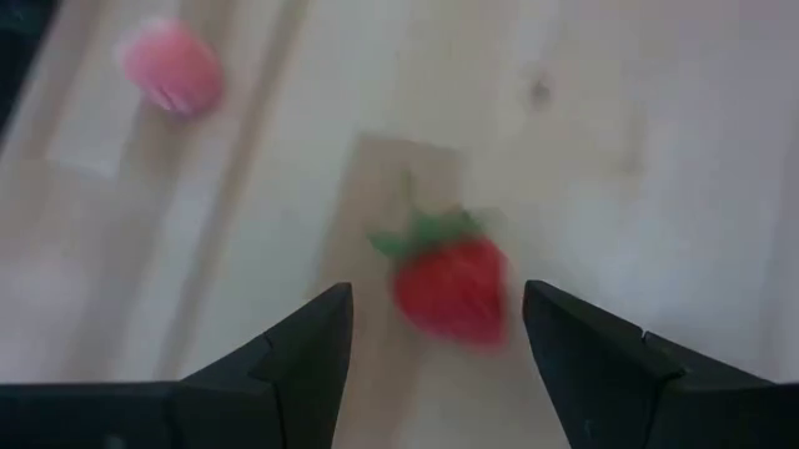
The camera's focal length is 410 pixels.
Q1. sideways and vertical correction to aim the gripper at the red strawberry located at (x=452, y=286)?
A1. Right by 0.2 centimeters, then up by 0.7 centimeters

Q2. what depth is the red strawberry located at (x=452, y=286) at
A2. Roughly 10.0 centimeters

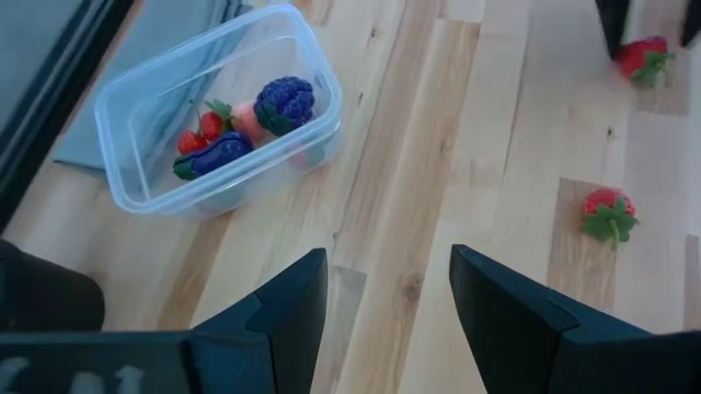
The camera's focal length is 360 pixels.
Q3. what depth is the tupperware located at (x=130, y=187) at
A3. Roughly 25.3 centimeters

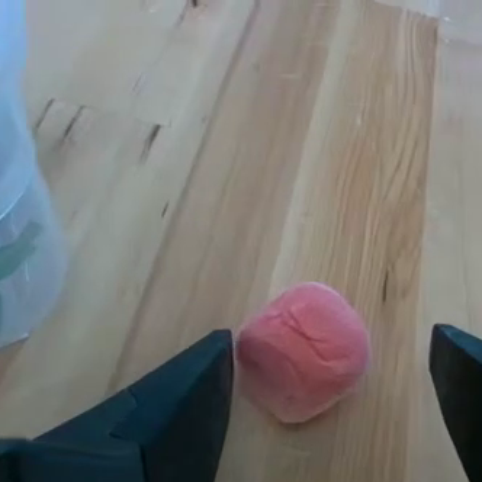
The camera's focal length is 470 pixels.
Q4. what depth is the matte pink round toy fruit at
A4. Roughly 10.9 centimeters

